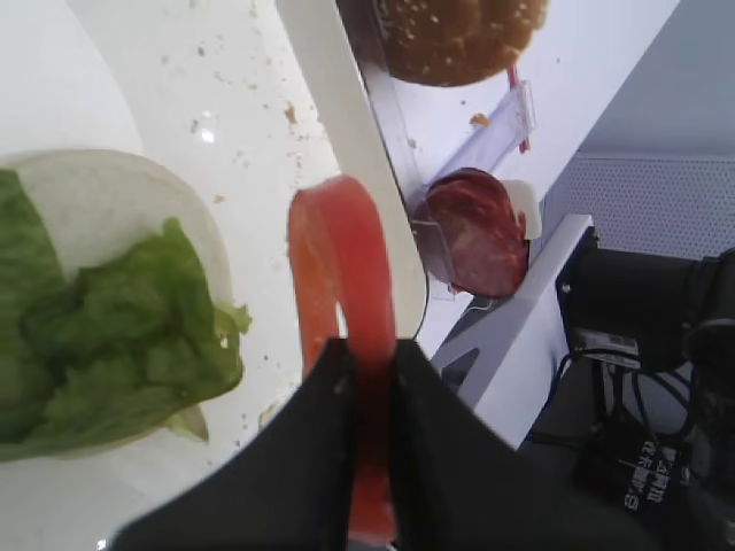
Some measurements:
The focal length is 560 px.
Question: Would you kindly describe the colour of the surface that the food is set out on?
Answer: The food is set out on a white surface.

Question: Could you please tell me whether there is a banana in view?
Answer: No, there isn't.

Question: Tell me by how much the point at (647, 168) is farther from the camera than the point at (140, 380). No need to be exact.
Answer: Approx. 1288 mm.

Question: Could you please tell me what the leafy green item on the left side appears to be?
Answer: It appears to be lettuce.

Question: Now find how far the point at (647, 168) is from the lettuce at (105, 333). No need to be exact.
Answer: Approx. 1527 mm.

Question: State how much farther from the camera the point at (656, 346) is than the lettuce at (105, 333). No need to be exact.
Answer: Approx. 265 mm.

